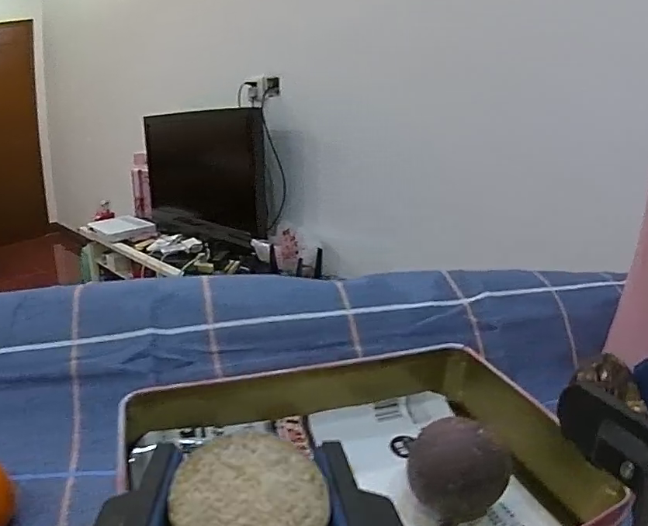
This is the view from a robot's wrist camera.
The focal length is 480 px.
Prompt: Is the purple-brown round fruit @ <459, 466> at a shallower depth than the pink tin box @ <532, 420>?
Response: yes

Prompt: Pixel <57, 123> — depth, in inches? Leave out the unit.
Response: 133.9

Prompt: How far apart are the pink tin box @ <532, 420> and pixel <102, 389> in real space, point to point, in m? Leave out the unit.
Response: 0.244

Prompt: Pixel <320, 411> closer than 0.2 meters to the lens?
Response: no

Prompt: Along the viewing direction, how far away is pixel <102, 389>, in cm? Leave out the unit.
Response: 25.4

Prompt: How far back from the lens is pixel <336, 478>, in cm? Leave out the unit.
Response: 9.6

